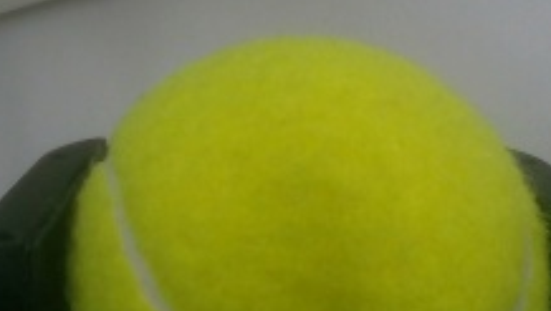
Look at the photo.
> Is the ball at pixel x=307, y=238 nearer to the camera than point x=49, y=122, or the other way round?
I'd say the ball at pixel x=307, y=238.
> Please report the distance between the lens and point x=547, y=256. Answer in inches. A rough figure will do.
Approximately 3 in.
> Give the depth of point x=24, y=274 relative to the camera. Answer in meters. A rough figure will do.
The camera is 0.06 m from point x=24, y=274.
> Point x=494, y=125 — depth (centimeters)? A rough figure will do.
That's 14 cm.
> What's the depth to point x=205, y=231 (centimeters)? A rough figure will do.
Looks like 7 cm.
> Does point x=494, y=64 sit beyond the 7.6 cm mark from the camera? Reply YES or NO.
YES
